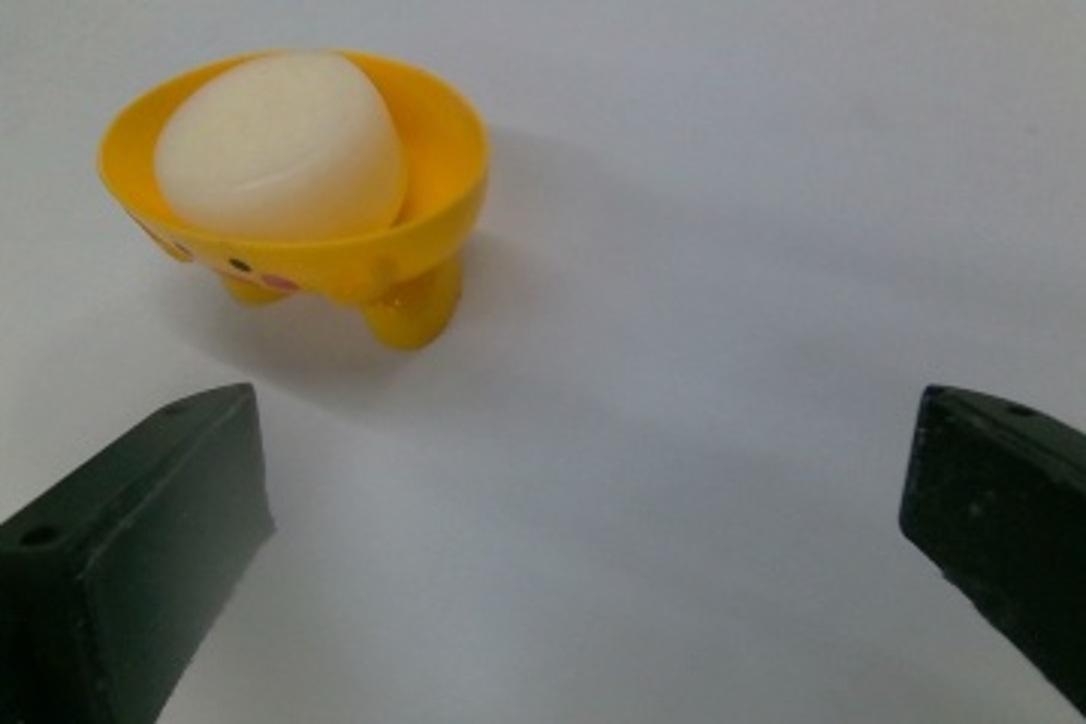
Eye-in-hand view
What does the white ball measure across? Report lengths in m.

about 0.067m

Depth reading at the white ball? Report lengths in m.

about 0.164m

